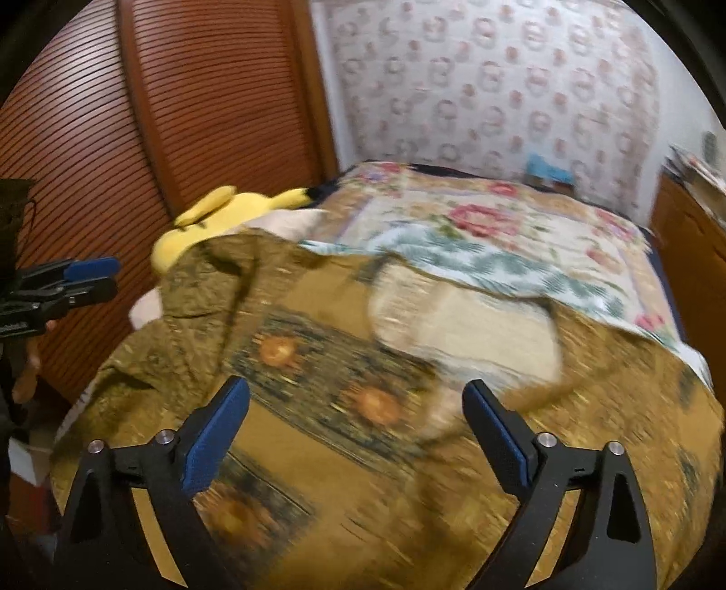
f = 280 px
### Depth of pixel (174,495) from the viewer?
4.3 cm

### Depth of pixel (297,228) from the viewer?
35.0 cm

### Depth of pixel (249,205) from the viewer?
70.3 cm

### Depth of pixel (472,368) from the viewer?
19.2 cm

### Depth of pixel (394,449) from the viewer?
15.3 cm

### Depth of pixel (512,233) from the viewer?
78.6 cm

